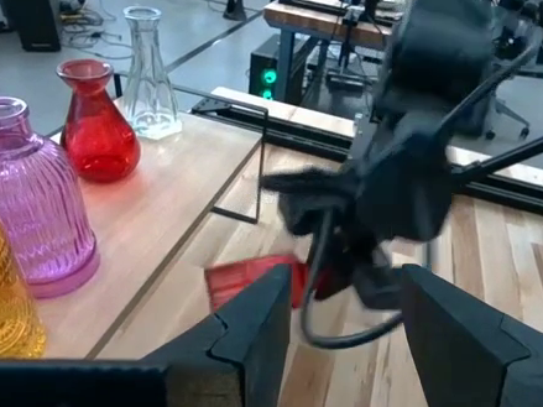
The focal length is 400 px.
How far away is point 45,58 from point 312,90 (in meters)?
1.968

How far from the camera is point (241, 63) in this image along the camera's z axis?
344.9 cm

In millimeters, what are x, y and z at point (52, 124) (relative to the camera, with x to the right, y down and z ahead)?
(-1227, -446, 2407)

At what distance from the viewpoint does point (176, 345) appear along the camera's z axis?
0.213ft

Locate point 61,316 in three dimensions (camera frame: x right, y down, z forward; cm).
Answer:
(-14.1, 7.6, 28.3)

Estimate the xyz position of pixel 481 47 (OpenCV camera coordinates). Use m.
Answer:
(0.143, -0.107, 0.261)

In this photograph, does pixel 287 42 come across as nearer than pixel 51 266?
No

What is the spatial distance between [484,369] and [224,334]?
4.3cm

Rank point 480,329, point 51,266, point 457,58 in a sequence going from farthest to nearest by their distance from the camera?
point 51,266, point 457,58, point 480,329

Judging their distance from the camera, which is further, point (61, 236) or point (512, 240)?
point (512, 240)

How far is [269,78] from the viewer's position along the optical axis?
2.260 meters

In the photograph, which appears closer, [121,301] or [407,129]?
[407,129]

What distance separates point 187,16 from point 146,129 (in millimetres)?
4338

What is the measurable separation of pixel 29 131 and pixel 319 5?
1722mm

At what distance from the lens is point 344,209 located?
12.16 inches

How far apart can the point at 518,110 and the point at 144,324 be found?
143.16 inches

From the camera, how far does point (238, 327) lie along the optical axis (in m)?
0.070

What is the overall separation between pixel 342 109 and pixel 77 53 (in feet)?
6.805

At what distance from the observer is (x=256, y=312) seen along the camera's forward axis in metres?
0.075

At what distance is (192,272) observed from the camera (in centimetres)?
51.2

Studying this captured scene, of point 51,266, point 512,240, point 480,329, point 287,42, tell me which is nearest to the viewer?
point 480,329

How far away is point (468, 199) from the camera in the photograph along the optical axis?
68.9 centimetres

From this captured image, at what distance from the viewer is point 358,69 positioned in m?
3.181
